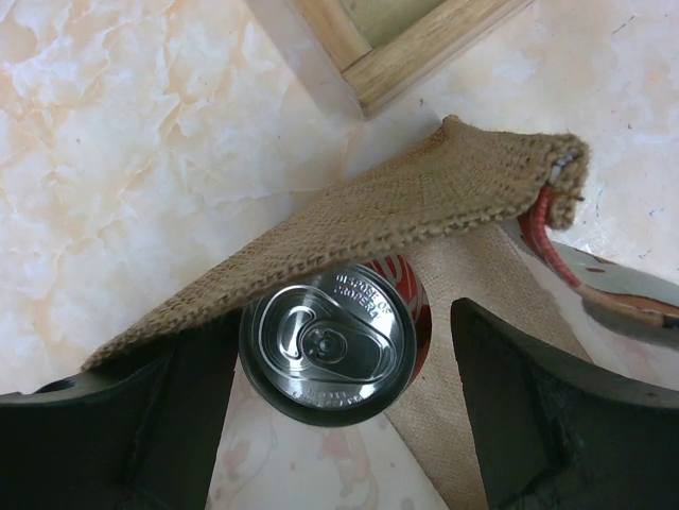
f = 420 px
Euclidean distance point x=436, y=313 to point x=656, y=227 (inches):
4.9
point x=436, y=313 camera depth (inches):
9.3
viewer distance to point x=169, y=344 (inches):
3.9
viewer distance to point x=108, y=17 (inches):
8.9
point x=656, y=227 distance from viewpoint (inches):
8.6
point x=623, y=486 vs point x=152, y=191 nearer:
point x=623, y=486
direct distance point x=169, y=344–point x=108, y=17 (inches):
8.6
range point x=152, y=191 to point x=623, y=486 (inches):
9.8
